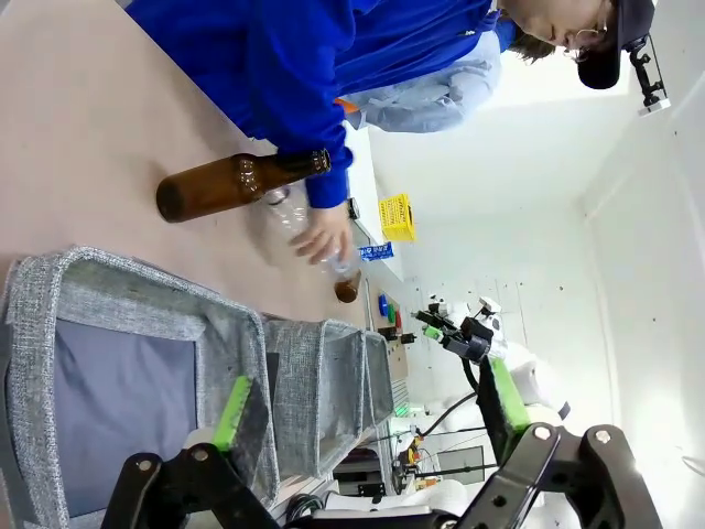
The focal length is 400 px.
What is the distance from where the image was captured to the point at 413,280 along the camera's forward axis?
3.870 metres

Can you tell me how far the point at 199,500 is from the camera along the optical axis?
0.083m

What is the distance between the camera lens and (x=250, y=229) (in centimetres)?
60.5

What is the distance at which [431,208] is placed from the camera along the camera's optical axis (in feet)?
12.208

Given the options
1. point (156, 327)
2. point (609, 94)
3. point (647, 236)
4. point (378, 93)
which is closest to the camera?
point (156, 327)

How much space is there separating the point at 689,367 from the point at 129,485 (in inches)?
109.77

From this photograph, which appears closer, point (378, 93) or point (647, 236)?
point (378, 93)

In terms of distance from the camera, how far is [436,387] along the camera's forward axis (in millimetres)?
3517

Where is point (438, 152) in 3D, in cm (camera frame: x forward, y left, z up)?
(275.6, -61.6, 86.4)

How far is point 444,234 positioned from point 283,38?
3.606 meters

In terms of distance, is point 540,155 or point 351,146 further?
point 540,155

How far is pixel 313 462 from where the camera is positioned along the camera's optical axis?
1.512 ft

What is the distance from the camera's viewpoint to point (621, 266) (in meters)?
2.735

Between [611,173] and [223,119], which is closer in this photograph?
[223,119]

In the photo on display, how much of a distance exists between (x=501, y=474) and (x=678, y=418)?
294.2cm

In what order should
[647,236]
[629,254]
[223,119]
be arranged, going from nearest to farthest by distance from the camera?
[223,119] → [647,236] → [629,254]

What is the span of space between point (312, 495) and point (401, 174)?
2.641 metres

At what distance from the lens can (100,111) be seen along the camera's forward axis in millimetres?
307

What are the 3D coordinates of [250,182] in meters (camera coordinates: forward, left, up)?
(0.374, 0.101, 0.088)

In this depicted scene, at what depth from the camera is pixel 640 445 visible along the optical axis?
95.91 inches

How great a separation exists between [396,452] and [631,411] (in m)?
2.269

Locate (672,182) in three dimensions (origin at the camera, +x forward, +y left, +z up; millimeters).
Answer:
(1768, -1884, 529)

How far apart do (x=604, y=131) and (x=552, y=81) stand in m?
0.728
